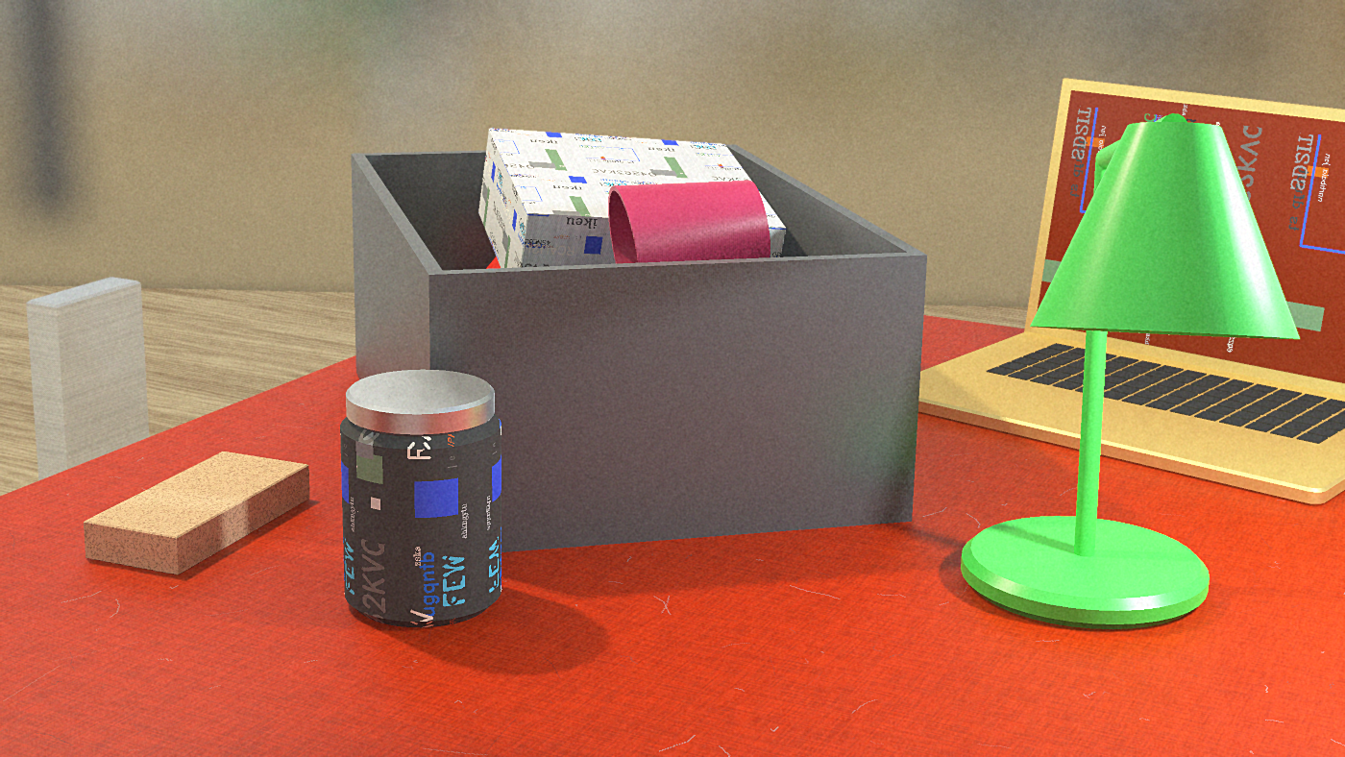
1. Let me know the depth of the point at (1119, 563). Round it.
about 4 feet
2. Which one is less deep in the scene, the jar at (421, 498) or the cup at (688, 222)?
the jar
3. Estimate depth: the point at (1119, 409). Round it.
about 5 feet
4. please estimate depth for the laptop at (1187, 382)
Round it.
about 5 feet
5. How far into the scene is the point at (315, 105), counting from the camera? Round it.
about 16 feet
6. Find the real distance, not the image one, between the laptop at (1187, 382) and the jar at (421, 498). Round it.
about 2 feet
